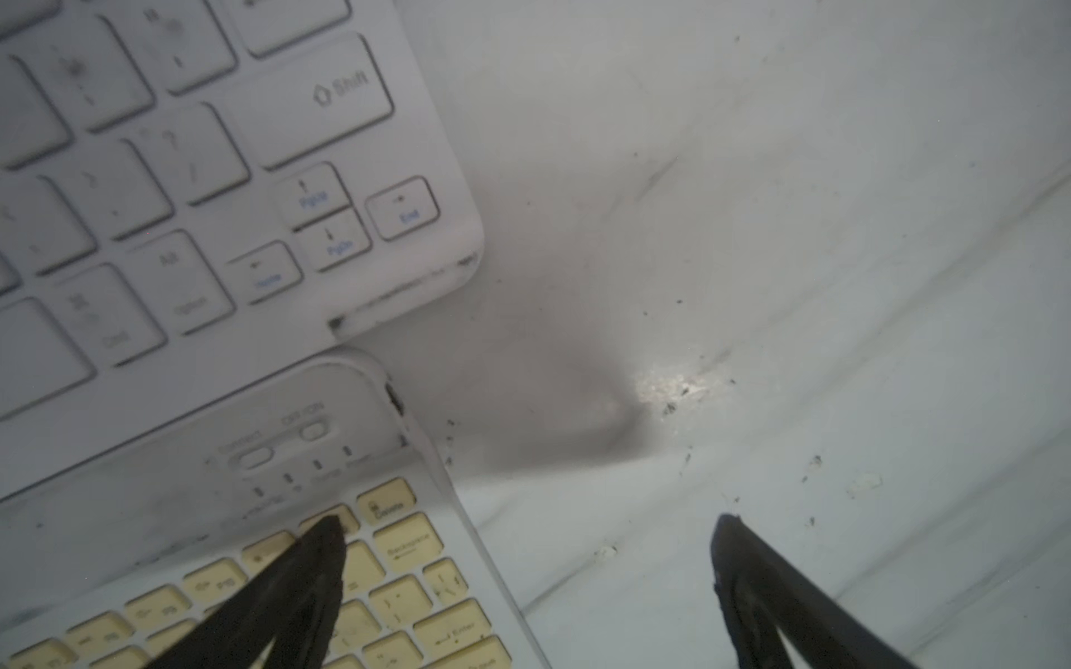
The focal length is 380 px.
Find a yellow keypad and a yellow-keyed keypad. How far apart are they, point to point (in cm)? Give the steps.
Yellow keypad: pixel (410, 544), depth: about 11.2 cm
Yellow-keyed keypad: pixel (399, 649), depth: about 12.3 cm
Gap in the image plane: about 3.9 cm
Depth gap = 12.3 - 11.2 = 1.1 cm
Distance = sqrt(gap in the image plane^2 + depth gap^2) = sqrt(3.9^2 + 1.1^2) = 4.1 cm
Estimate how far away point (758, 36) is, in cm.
8.5
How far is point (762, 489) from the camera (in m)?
0.125
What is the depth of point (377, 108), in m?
0.078
